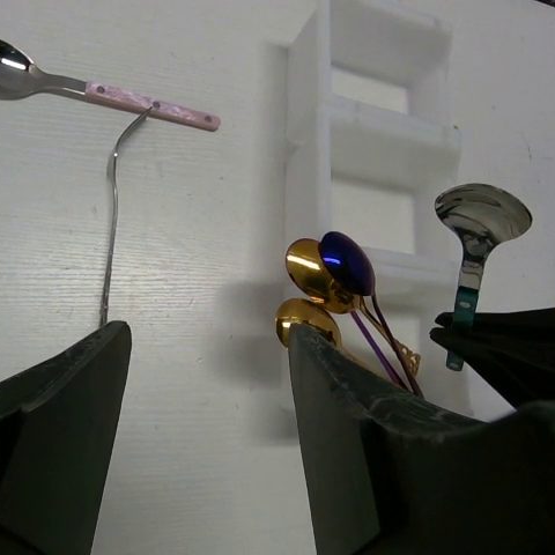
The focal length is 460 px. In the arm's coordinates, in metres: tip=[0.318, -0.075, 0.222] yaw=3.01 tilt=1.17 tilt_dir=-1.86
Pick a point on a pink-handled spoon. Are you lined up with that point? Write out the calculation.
Pink-handled spoon: at (82, 83)
Going straight down, the gripper lands at: (120, 370)
Error right in the picture ≈ -0.047 m
Error up in the picture ≈ 0.227 m
Picture right, in the arm's axes = (cos(yaw), sin(yaw)) = (cos(3.01), sin(3.01)) = (-0.991, 0.131)
Picture up, in the arm's axes = (-sin(yaw), cos(yaw)) = (-0.131, -0.991)
Move = error right * picture right + error up * picture up = -0.047 * (-0.991, 0.131) + 0.227 * (-0.131, -0.991) = (0.017, -0.231) m
Goal = tip + move = (0.318, -0.075) + (0.017, -0.231) = (0.335, -0.306) m
Length of the move = sqrt(0.017^2 + (-0.231)^2) = 0.232 m
Lined up (within 0.02 m)? 0.232 >= 0.02, so no
